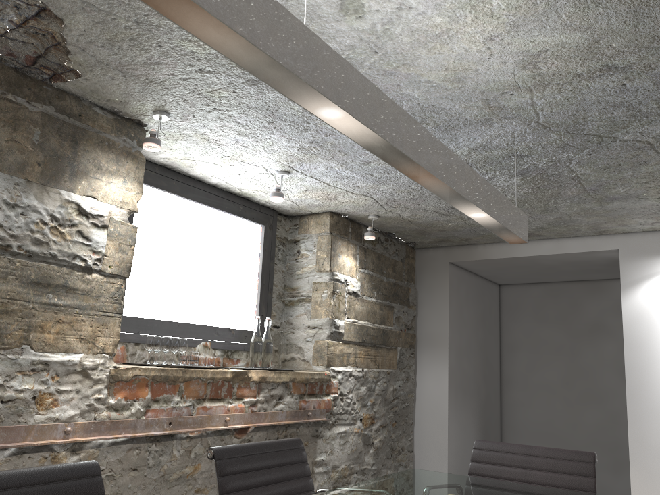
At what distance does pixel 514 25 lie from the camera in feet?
6.01

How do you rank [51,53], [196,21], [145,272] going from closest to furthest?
[196,21]
[51,53]
[145,272]

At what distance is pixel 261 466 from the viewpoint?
6.65 ft

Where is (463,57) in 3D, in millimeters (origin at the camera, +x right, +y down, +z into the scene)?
(448, -642, 2024)

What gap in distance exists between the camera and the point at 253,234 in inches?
156

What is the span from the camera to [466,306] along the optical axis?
5.29 meters

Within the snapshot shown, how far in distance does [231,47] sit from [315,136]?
1.78m

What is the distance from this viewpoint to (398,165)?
156 centimetres

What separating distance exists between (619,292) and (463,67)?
165 inches

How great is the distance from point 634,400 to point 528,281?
191cm

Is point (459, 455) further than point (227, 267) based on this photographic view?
Yes

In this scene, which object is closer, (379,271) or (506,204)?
(506,204)

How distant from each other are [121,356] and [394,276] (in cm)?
240

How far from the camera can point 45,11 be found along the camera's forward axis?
6.32 feet

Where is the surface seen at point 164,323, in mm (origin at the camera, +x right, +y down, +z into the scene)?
(-893, 412, 3226)

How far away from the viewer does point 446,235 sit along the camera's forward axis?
4.64 m

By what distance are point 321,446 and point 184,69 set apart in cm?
249

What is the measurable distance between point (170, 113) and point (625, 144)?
80.0 inches

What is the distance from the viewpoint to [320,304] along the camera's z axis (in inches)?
158

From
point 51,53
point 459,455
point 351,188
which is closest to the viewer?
point 51,53

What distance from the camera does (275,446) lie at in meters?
2.13

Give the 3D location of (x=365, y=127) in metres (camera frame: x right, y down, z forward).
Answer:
(0.08, -0.27, 1.33)

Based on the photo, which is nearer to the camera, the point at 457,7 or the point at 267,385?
the point at 457,7
